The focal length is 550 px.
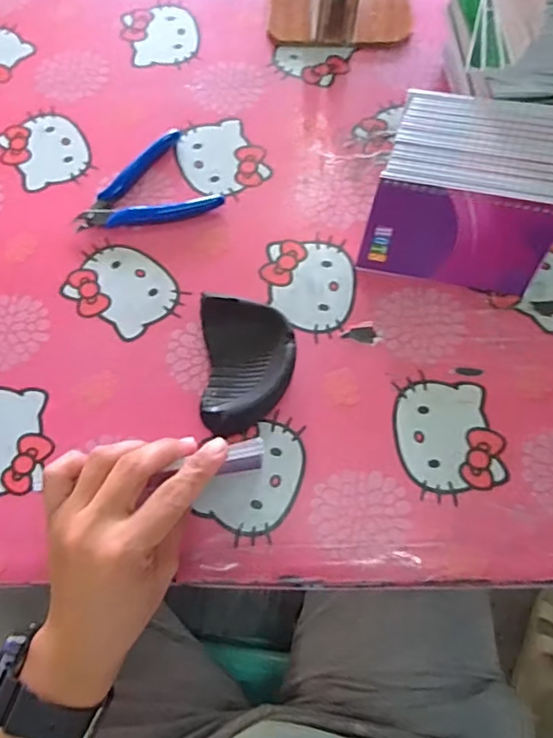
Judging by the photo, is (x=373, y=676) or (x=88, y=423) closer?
(x=88, y=423)

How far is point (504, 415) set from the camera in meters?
0.408

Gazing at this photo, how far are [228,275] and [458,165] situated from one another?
7.24 inches

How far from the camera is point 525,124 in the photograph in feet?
1.317

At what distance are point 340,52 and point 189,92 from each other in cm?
14.8

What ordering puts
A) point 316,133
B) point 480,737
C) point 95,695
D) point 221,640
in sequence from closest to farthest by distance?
1. point 95,695
2. point 480,737
3. point 316,133
4. point 221,640

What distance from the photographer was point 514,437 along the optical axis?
403mm

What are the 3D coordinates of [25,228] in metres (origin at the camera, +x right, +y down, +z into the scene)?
(-0.210, -0.117, 0.439)

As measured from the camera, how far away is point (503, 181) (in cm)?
38.5

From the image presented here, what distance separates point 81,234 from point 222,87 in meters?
0.197

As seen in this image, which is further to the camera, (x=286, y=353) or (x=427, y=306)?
(x=427, y=306)

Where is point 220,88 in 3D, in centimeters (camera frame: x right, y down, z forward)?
(-5.3, -26.0, 49.4)

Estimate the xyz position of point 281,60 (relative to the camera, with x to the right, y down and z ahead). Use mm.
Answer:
(4, -292, 507)

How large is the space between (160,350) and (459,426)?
22.6 centimetres

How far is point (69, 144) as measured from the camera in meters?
0.469

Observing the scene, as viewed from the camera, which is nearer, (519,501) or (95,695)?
(95,695)

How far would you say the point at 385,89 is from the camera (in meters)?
0.500

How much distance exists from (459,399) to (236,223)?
0.727 ft

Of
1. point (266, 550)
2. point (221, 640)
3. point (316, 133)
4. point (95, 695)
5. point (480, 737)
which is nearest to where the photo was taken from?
point (95, 695)

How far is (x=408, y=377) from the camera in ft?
1.357

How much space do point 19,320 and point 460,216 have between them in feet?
1.114

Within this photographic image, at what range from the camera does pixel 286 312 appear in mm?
425

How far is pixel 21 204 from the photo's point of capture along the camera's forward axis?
0.447 m
